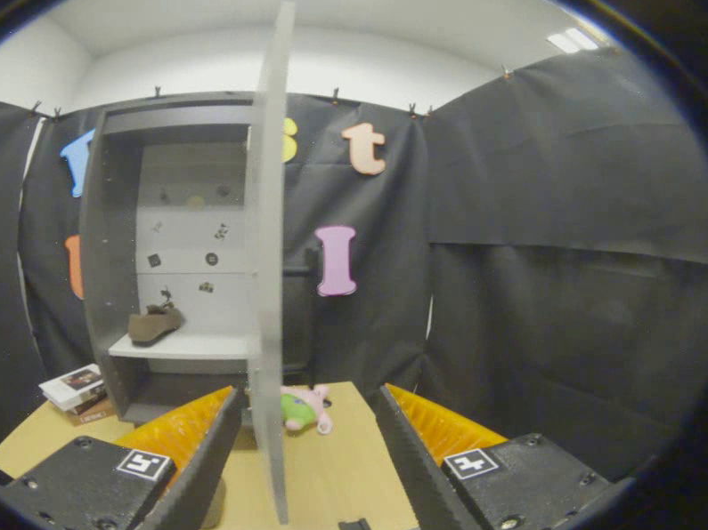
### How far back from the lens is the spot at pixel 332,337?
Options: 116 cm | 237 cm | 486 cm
116 cm

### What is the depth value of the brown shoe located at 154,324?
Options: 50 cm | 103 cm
50 cm

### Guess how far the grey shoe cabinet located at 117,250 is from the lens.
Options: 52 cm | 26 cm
52 cm

